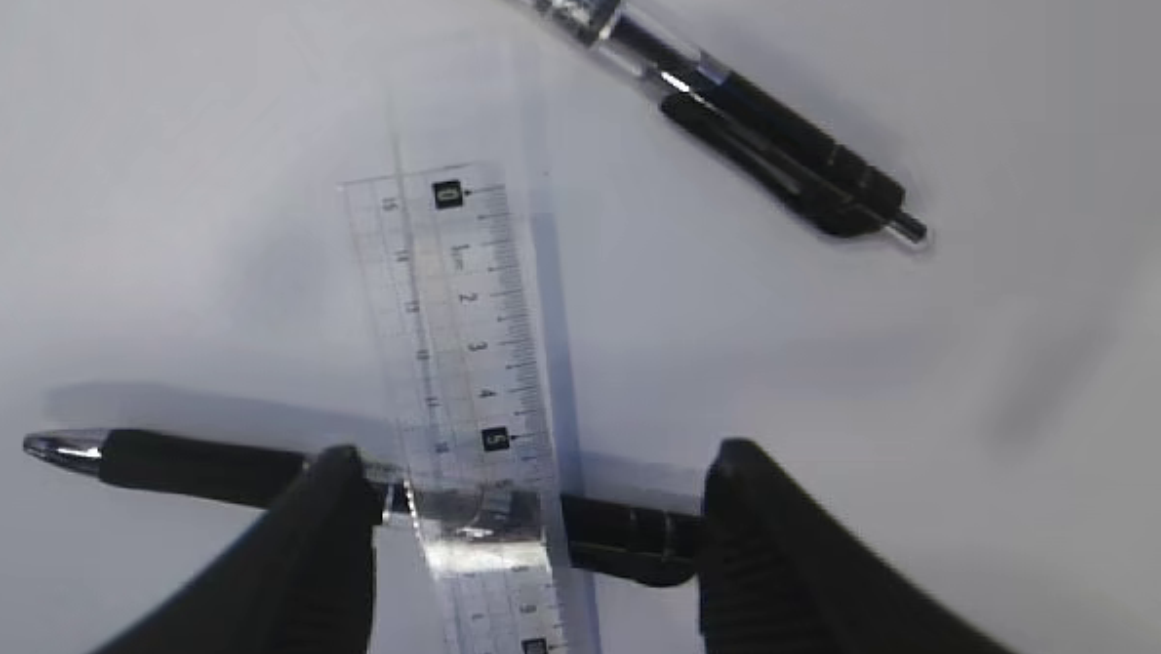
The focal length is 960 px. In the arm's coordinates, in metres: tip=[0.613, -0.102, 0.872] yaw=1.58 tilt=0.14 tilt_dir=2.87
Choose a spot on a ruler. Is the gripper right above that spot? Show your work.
Ruler: at (434, 233)
Where the gripper would land: (513, 311)
Error right in the image: about -0.015 m
Error up in the image: about 0.016 m
Image right, in the arm's axes = (cos(yaw), sin(yaw)) = (cos(1.58), sin(1.58)) = (-0.009, 1.000)
Image up, in the arm's axes = (-sin(yaw), cos(yaw)) = (-1.000, -0.009)
Move = error right * image right + error up * image up = -0.015 * (-0.009, 1.000) + 0.016 * (-1.000, -0.009) = (-0.016, -0.015) m
Target = tip + move = (0.613, -0.102) + (-0.016, -0.015) = (0.597, -0.117) m
Length of the move = sqrt((-0.016)^2 + (-0.015)^2) = 0.022 m
Lined up (within 0.02 m)? 0.022 >= 0.02, so no
